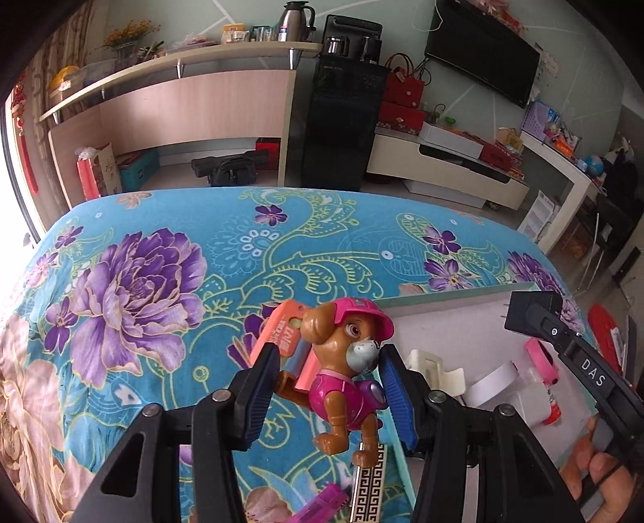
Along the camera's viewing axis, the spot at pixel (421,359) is 0.177 m out.
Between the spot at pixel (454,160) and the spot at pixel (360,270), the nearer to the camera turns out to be the spot at pixel (360,270).
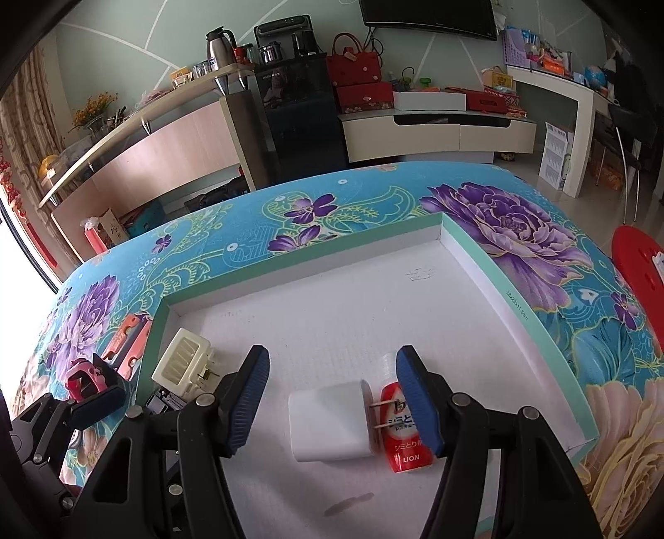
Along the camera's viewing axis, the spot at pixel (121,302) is 0.275 m out.
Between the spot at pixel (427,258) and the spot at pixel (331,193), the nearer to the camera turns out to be the spot at pixel (427,258).
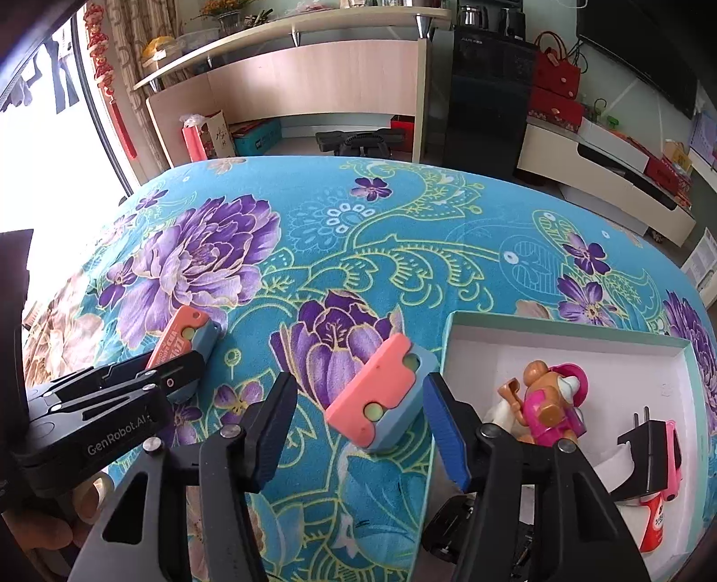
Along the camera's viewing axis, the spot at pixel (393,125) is 1.129 m out.
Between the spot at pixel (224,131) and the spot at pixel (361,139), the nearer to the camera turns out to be the spot at pixel (361,139).
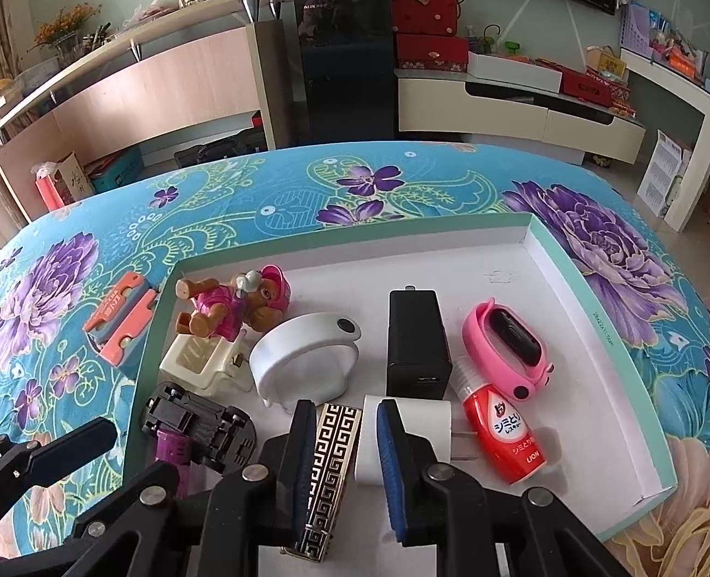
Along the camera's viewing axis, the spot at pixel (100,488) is 0.137 m out.
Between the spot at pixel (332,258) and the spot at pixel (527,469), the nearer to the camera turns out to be the spot at pixel (527,469).
